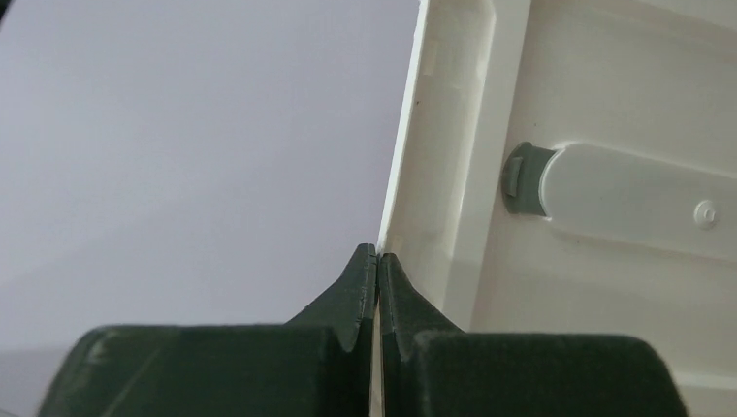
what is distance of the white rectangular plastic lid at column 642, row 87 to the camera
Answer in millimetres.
163 mm.
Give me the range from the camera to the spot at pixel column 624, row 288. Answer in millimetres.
170 mm.
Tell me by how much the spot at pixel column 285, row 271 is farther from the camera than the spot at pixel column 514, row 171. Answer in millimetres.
290 mm.
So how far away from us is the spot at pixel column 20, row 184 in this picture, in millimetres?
456 mm.
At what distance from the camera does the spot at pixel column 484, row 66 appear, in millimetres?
153 mm.
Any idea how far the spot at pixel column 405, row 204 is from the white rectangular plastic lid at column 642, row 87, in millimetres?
108 mm.
